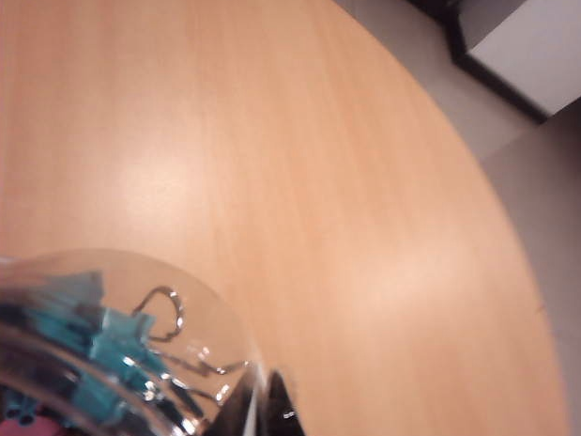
- the spot at pixel (101, 74) depth estimate: 13.4 in
- the spot at pixel (366, 364) depth estimate: 13.6 in
- lens-to-spot at pixel (534, 392) distance: 17.9 in
- line length the spot at pixel (44, 13) to the spot at pixel (196, 150): 6.2 in
- the spot at pixel (44, 13) camera distance: 13.3 in
